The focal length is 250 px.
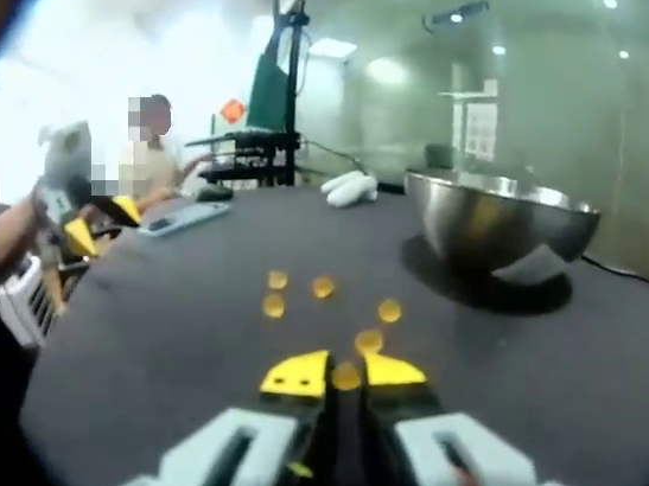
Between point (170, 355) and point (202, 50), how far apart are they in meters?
4.550

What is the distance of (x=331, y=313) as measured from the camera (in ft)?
0.545

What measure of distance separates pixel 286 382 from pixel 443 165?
66.6cm

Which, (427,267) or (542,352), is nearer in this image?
(542,352)

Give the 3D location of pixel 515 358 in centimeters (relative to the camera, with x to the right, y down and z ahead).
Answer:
(11.4, 7.2, 10.6)

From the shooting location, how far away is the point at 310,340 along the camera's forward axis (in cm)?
14.1

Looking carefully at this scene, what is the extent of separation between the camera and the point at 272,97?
732 millimetres

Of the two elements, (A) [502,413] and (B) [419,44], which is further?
(B) [419,44]

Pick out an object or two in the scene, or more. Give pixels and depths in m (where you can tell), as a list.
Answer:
- stainless steel bowl (498, 226): 0.123 m
- dark worktop (621, 390)
- loose candies (323, 288): 0.190 m

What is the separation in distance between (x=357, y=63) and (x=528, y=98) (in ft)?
2.493

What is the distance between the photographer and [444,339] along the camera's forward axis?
134 millimetres

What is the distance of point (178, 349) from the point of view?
4.91 inches

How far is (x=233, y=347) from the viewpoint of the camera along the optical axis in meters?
0.132

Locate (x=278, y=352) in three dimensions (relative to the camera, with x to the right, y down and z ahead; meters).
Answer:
(-0.027, 0.063, 0.131)

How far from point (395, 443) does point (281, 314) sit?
12.5cm

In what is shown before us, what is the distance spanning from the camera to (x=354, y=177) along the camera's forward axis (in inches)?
22.75

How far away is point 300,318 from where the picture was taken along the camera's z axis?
0.531ft

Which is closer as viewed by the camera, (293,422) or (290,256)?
(293,422)
